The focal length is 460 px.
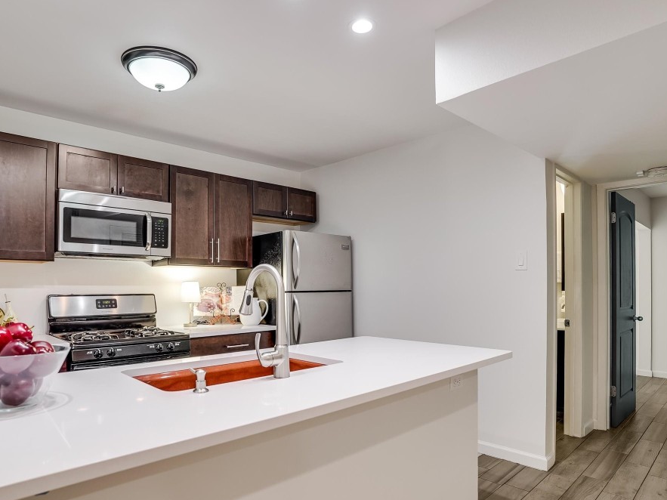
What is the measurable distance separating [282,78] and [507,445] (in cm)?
282

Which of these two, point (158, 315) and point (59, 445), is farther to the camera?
point (158, 315)

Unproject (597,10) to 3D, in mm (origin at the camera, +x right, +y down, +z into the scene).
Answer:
(922, -839, 1682)

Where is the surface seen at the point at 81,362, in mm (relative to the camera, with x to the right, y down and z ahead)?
(-1509, 673, 2675)

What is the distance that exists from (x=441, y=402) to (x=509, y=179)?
1851mm

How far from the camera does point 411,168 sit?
3.87 metres

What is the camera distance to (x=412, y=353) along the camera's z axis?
2124 millimetres

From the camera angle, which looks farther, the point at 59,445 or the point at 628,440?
the point at 628,440

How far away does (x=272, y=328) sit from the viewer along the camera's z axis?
3788 mm

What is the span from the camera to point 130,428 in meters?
1.00

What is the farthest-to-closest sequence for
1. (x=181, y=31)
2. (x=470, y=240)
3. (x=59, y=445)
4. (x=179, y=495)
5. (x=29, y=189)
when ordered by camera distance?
1. (x=470, y=240)
2. (x=29, y=189)
3. (x=181, y=31)
4. (x=179, y=495)
5. (x=59, y=445)

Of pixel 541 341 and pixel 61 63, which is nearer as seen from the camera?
pixel 61 63

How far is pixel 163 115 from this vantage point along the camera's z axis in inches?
127

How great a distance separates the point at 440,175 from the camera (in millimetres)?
3660

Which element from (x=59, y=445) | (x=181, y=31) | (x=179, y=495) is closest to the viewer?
(x=59, y=445)

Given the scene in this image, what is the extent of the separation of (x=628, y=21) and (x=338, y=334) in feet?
9.92

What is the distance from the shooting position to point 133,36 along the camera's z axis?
220 centimetres

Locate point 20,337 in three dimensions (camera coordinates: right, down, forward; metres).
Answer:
(-0.75, 0.21, 1.07)

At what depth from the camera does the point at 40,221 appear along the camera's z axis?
2.86 metres

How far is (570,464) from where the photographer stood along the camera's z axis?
3.04 m

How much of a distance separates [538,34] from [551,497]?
2.38 m

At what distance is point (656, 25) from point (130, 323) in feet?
11.4

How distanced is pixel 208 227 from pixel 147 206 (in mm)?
539
